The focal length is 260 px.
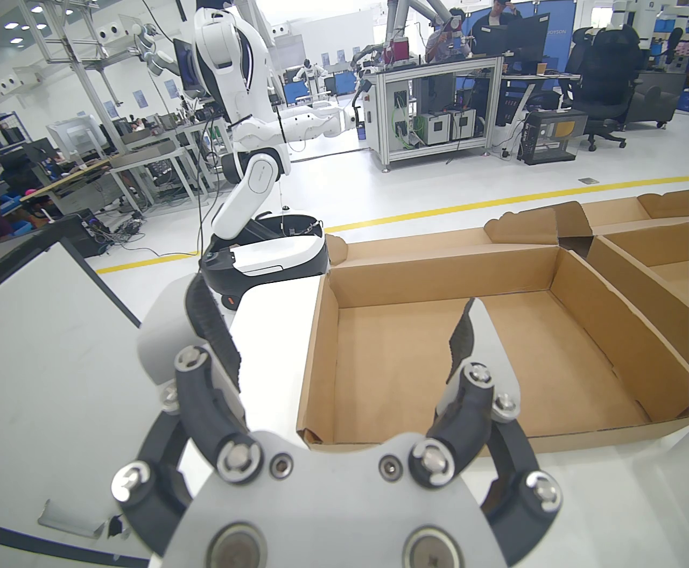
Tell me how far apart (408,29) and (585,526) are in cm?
434.7

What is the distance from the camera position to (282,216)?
161.2cm

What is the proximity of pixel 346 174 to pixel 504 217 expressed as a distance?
9.340 ft

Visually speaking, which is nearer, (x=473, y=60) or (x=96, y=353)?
(x=96, y=353)

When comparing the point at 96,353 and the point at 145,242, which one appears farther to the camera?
the point at 145,242

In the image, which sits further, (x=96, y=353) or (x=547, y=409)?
(x=96, y=353)

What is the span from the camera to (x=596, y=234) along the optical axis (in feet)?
1.079

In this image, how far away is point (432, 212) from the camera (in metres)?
2.046

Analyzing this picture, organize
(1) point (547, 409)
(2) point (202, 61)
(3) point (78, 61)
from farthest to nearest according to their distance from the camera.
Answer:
(3) point (78, 61)
(2) point (202, 61)
(1) point (547, 409)

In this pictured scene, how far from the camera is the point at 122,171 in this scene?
3.161 meters

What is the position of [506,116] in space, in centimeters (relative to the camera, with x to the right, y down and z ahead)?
(183.6, -183.9, 263.0)

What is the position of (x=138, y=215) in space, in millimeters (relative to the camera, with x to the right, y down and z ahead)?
(-2600, -942, 3276)

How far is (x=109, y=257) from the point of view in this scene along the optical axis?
8.371 feet

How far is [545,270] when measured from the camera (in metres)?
0.336

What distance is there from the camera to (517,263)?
1.113 feet

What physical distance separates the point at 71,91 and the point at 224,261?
4.984 m

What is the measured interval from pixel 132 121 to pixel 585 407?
5180 mm

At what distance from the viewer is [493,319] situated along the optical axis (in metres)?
0.328

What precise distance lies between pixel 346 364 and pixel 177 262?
2353 millimetres

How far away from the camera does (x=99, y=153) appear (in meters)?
3.012

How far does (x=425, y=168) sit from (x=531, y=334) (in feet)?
9.394

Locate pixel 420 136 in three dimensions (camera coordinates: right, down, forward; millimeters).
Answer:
(941, -1688, 2818)

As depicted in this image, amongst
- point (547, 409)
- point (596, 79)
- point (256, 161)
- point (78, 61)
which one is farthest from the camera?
point (78, 61)
